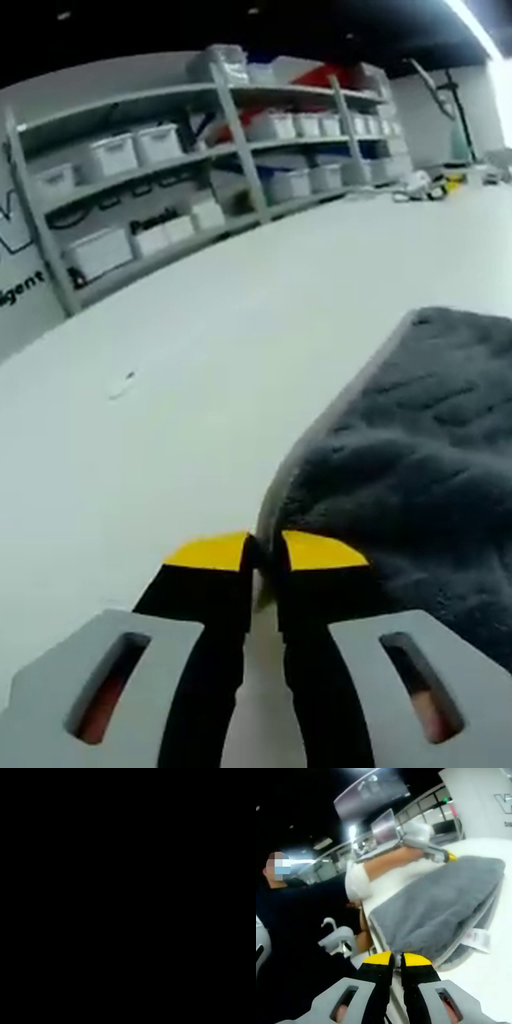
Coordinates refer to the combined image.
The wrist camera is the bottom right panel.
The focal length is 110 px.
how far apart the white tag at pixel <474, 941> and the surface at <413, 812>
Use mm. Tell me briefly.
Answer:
approx 5155 mm
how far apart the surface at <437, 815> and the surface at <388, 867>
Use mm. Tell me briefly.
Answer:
approx 4128 mm
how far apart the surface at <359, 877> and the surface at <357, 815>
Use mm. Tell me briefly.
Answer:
approx 741 mm
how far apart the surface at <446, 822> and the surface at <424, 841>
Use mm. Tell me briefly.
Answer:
approx 3398 mm
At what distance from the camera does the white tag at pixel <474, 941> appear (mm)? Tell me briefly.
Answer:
Approximately 94 mm.
